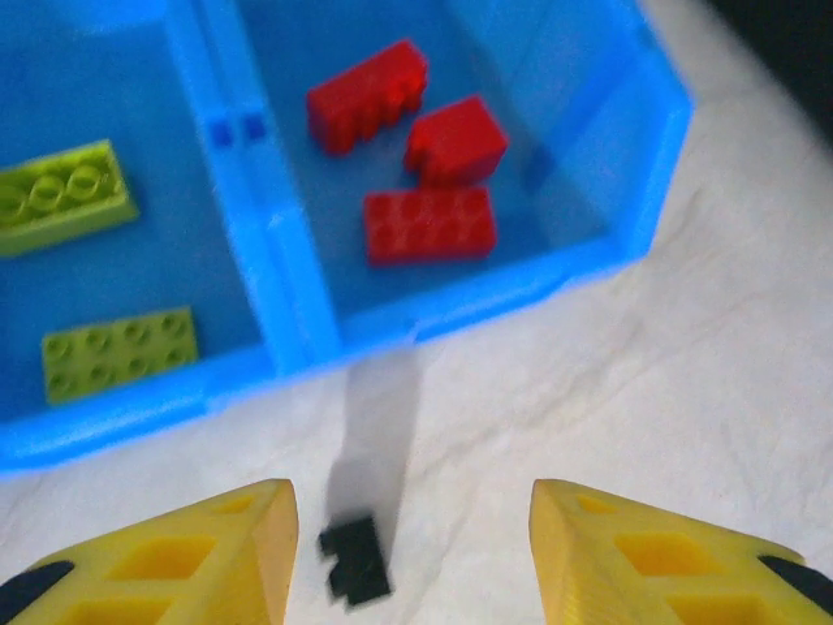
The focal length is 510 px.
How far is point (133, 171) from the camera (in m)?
0.26
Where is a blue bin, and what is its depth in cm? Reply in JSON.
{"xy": [247, 231], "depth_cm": 14.8}
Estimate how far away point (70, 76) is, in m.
0.27
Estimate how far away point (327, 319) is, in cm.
17.9
